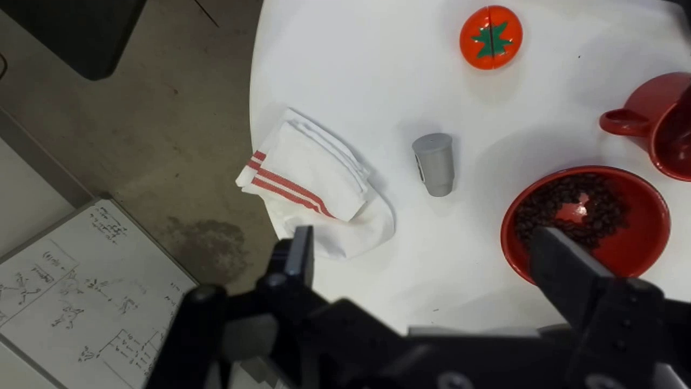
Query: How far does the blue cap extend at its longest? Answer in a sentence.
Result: The camera can't see the blue cap from here.
Query: Can the camera see the grey cup right now? Write 1 for yes and 0 for no.
Result: 1
